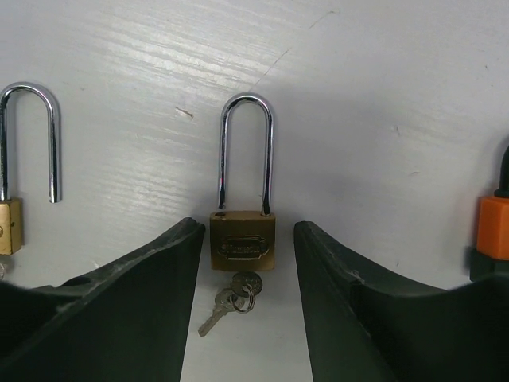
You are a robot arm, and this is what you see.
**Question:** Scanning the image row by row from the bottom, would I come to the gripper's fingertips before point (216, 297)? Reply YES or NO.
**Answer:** NO.

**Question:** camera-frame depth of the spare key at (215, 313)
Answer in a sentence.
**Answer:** That's 16.3 centimeters.

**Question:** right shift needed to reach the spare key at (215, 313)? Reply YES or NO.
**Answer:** NO

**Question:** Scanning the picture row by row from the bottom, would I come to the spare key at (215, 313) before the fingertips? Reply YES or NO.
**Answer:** YES.

